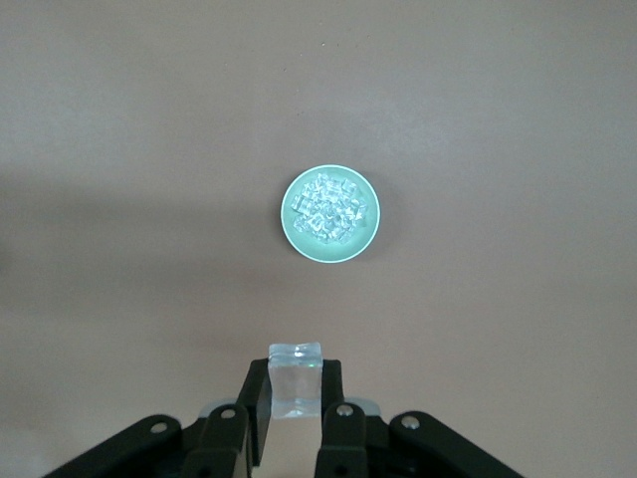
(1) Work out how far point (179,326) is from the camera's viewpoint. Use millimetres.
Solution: 617 mm.
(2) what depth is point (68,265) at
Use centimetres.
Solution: 60.0 cm.
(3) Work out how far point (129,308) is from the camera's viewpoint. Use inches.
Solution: 24.1 in.
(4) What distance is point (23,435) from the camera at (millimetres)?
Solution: 664 mm.
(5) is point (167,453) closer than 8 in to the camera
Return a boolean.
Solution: True
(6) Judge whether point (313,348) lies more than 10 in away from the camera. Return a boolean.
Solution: False
